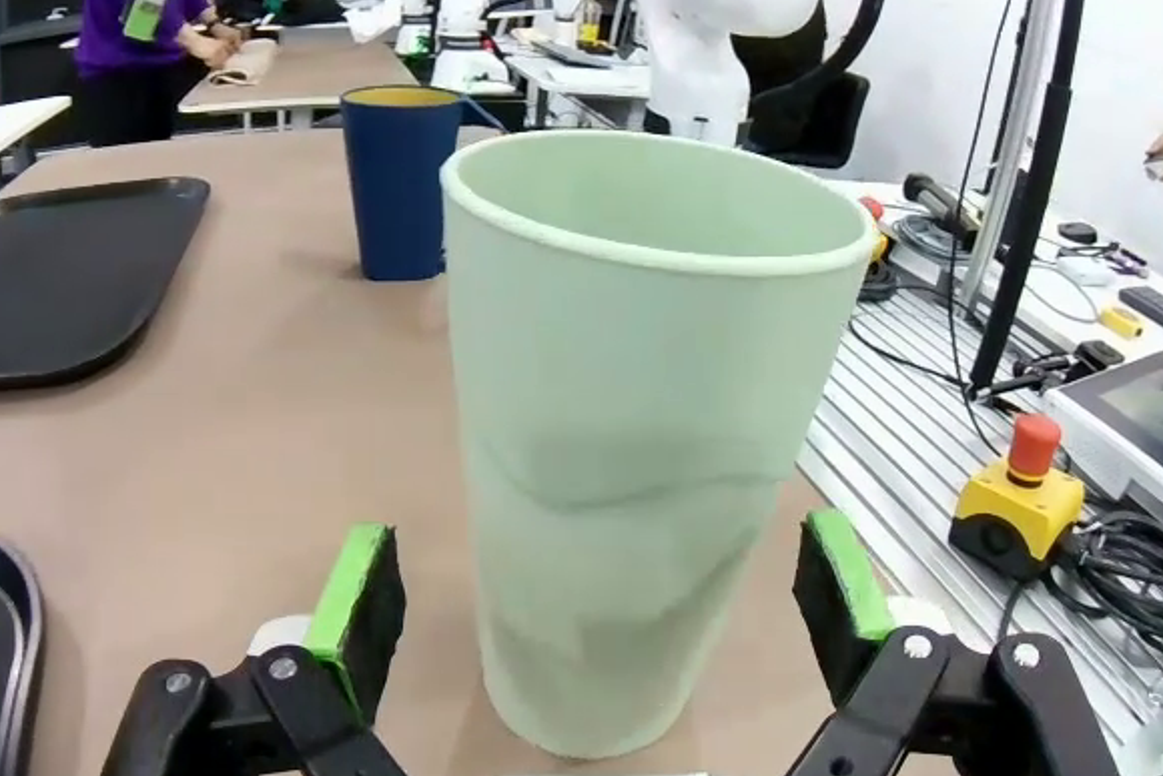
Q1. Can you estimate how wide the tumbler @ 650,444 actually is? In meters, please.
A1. 0.070

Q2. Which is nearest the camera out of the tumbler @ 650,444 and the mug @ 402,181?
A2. tumbler

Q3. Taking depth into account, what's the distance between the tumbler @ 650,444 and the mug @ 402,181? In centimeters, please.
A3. 34.2

